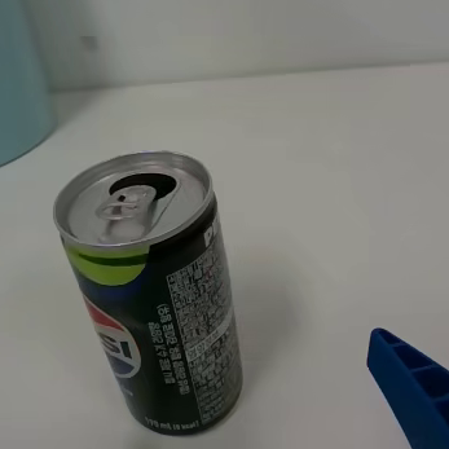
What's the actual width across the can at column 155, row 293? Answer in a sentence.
The breadth of the can at column 155, row 293 is about 50 mm.
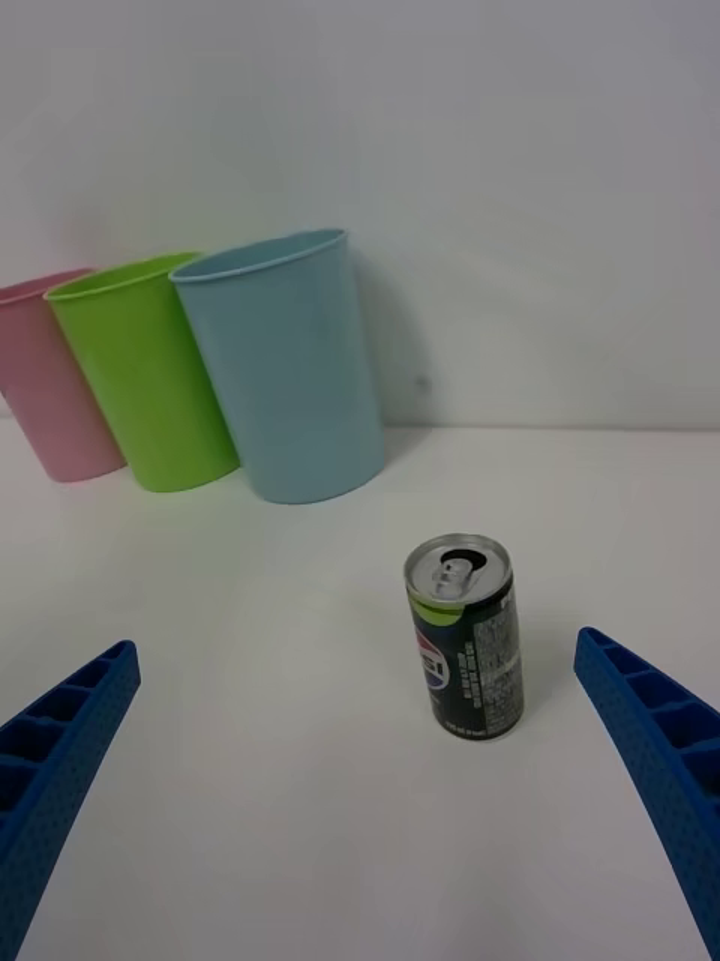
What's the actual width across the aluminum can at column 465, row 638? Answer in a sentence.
The breadth of the aluminum can at column 465, row 638 is about 49 mm.
